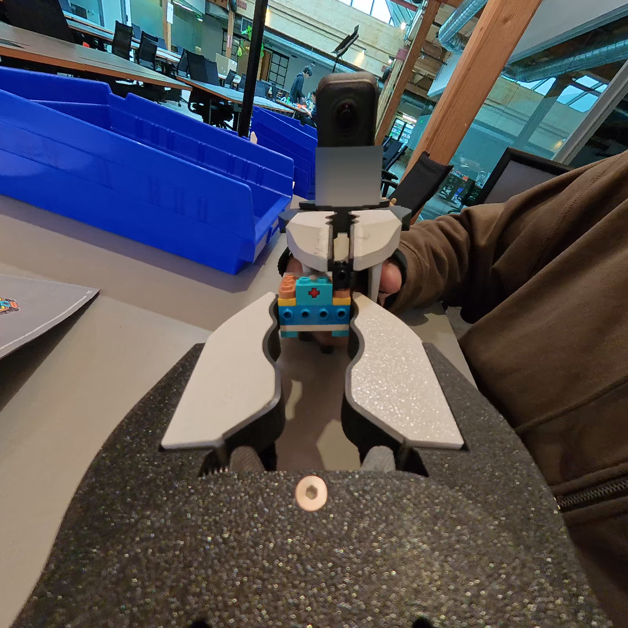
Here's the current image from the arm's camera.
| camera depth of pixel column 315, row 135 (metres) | 0.90 |
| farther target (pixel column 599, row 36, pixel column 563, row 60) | pixel column 563, row 60 |
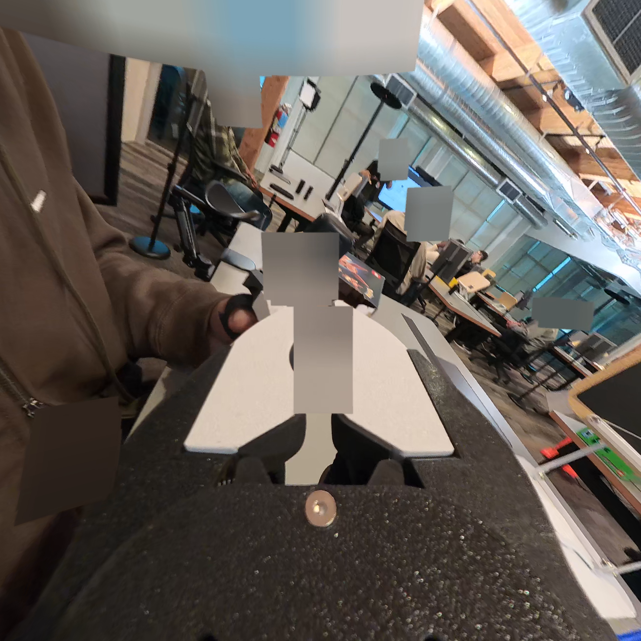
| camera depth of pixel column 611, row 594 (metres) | 0.39 |
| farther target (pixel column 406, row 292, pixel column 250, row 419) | pixel column 406, row 292 |
